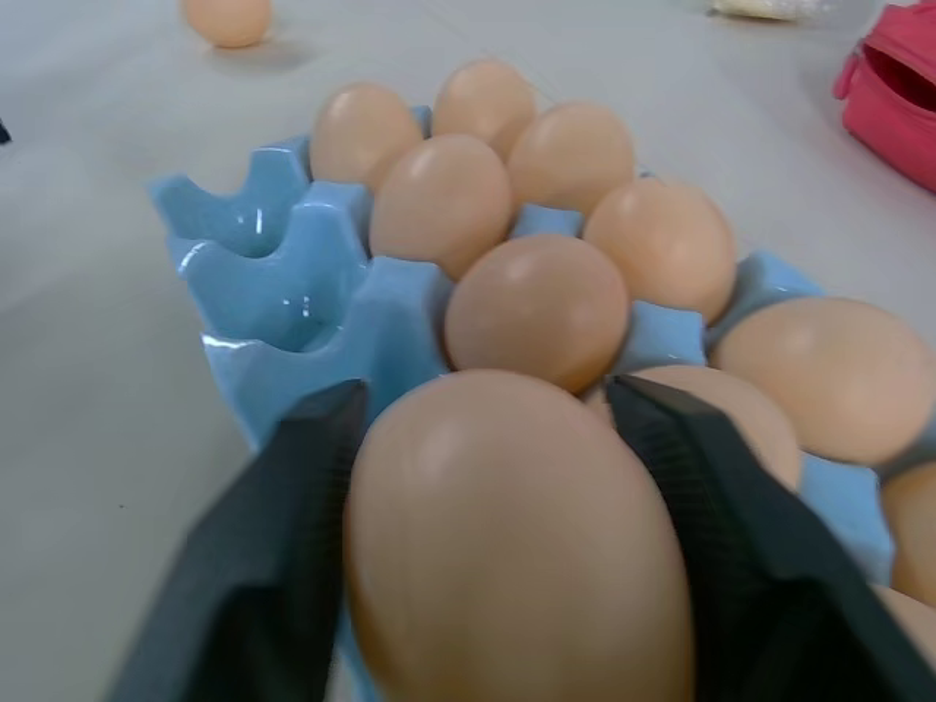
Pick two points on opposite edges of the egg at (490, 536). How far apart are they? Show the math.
Actual size ~ 4.0 cm
Opposite edges: (345, 536), (674, 536)
Size in the image = 674 - 345 = 329 px
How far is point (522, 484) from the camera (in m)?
0.066
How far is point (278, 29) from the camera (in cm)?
35.3
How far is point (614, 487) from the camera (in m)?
0.069
